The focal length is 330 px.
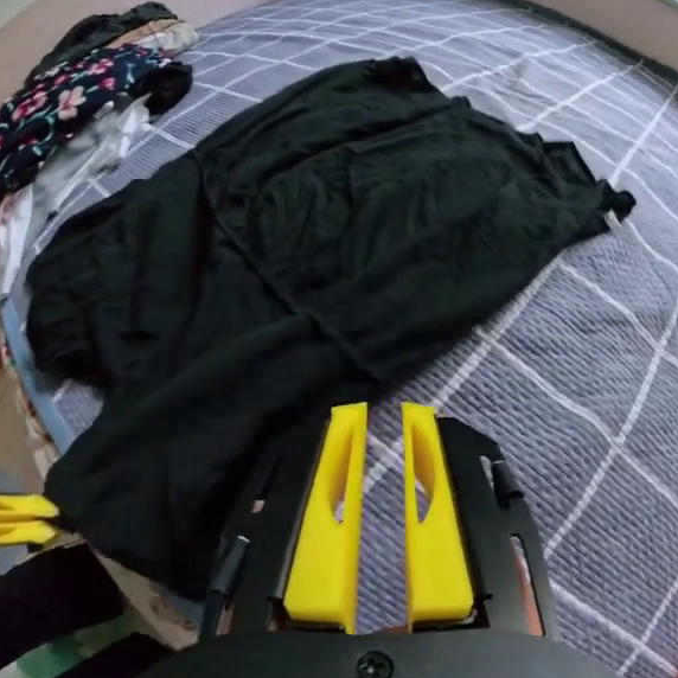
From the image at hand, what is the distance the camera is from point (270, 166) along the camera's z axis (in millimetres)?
377

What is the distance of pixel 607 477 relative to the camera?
221 mm

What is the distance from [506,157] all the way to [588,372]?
11.99 inches

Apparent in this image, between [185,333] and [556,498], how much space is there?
0.38 meters

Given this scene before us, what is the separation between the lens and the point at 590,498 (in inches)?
8.51

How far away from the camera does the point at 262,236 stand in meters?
0.34

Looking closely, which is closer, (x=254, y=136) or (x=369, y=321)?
(x=369, y=321)

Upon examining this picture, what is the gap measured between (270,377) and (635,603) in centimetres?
41.9

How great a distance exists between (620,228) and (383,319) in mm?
358

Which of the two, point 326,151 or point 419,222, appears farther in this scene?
point 326,151

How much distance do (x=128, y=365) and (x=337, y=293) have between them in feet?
0.74

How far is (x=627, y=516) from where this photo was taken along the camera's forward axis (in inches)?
7.90

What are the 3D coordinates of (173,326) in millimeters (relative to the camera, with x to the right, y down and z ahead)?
(-170, -18, 330)

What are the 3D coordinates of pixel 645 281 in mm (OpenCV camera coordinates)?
(369, -96, 301)

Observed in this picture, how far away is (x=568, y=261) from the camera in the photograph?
32.3cm

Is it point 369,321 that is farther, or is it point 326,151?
point 326,151

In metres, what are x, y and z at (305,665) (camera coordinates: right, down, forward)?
(-0.008, 0.050, 0.036)

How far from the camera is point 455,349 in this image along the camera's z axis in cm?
29.5

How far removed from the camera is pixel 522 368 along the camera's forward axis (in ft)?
0.92

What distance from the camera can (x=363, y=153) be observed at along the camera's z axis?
396 mm

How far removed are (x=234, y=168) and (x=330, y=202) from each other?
0.15 meters
